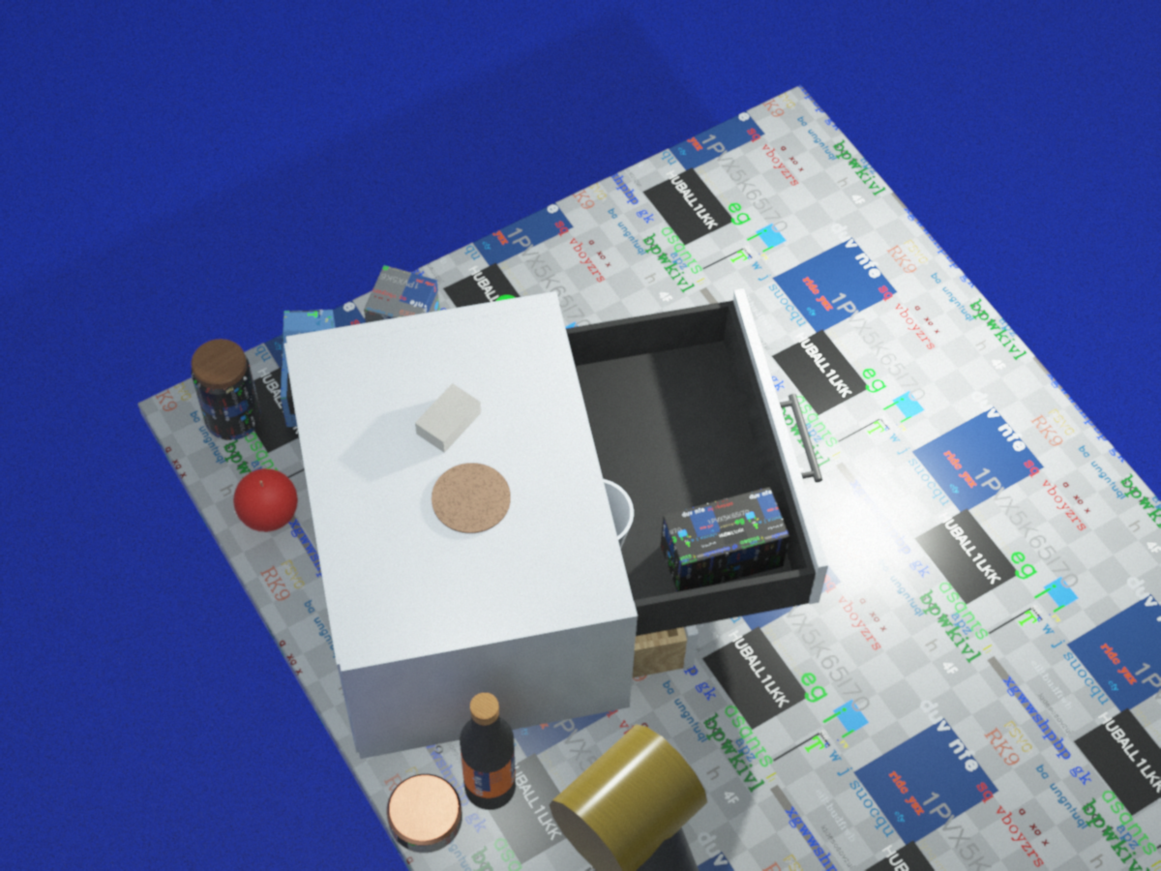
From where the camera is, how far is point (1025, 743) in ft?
7.78

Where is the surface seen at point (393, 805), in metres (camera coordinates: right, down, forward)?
(-0.212, 0.418, 2.286)

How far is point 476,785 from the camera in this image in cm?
226.2

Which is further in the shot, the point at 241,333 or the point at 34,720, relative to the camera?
the point at 241,333

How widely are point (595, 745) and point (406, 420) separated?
0.44 metres

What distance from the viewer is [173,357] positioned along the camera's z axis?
12.038ft

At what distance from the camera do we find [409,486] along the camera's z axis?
2.26m

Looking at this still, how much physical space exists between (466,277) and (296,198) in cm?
123.9

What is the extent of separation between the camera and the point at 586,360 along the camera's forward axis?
8.096 feet

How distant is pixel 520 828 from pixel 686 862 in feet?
1.39

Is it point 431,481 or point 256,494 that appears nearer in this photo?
point 431,481

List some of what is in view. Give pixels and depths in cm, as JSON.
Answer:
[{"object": "coaster", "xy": [470, 497], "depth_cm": 224.5}, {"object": "jar", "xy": [225, 389], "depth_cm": 246.9}]

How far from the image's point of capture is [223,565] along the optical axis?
3.45m

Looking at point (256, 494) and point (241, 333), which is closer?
point (256, 494)

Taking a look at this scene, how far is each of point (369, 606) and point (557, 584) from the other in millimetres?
205

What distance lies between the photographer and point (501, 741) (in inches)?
86.28

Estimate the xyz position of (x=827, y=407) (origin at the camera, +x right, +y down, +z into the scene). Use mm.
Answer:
(318, -36, 2606)

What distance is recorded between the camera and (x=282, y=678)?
334.7cm
